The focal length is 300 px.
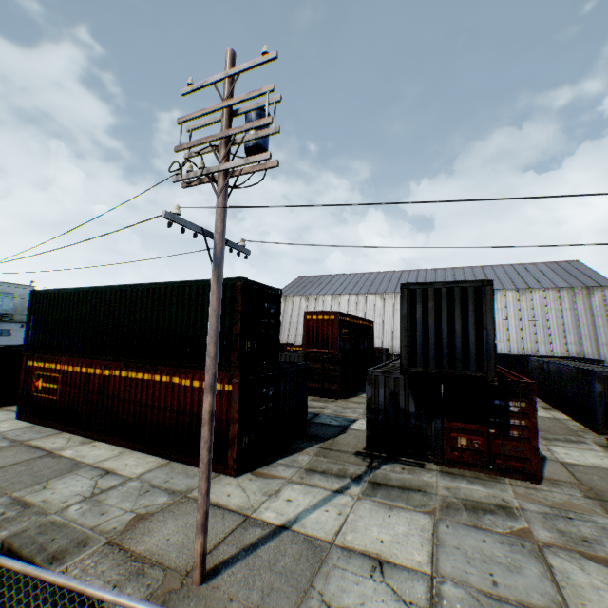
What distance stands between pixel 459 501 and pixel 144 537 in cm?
760

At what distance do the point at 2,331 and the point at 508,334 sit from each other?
65710 mm

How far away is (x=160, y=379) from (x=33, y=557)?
543 cm

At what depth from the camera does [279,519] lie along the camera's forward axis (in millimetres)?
7000

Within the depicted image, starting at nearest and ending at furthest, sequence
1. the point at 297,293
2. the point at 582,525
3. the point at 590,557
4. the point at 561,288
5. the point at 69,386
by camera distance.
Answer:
the point at 590,557
the point at 582,525
the point at 69,386
the point at 561,288
the point at 297,293

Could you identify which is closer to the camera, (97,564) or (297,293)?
(97,564)

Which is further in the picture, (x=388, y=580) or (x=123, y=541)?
(x=123, y=541)

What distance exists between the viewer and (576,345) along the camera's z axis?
119 feet

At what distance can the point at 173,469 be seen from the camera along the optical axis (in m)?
9.34

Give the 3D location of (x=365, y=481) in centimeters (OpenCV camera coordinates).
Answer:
(181, 524, 898)

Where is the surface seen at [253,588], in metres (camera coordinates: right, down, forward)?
(-0.85, 4.74, 5.07)

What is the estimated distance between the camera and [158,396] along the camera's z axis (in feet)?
34.8

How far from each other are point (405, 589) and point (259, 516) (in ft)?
11.0

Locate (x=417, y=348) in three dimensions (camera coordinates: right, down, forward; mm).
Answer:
(3545, 1379, 9492)

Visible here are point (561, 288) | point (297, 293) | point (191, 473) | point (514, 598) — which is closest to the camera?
point (514, 598)

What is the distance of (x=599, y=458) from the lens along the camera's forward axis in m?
11.4

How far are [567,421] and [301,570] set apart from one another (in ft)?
60.5

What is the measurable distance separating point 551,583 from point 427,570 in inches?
82.6

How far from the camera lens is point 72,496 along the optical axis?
769 cm

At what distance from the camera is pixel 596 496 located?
851 centimetres

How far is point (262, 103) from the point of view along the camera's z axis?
588 cm

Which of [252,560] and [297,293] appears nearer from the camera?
[252,560]

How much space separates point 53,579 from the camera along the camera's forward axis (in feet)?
8.70
